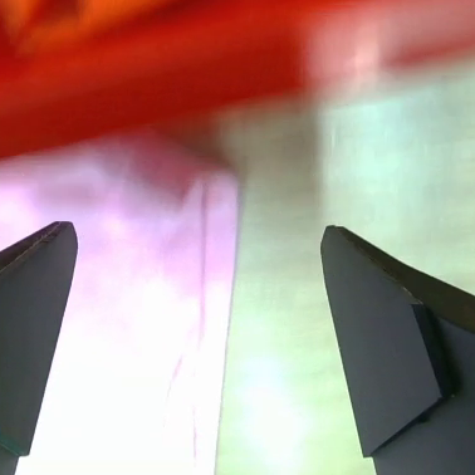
Operator: State the lateral offset of the pinched pink cloth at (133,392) with respect to the gripper tips.
[A] left 3 cm
[B] right 3 cm
Robot: A
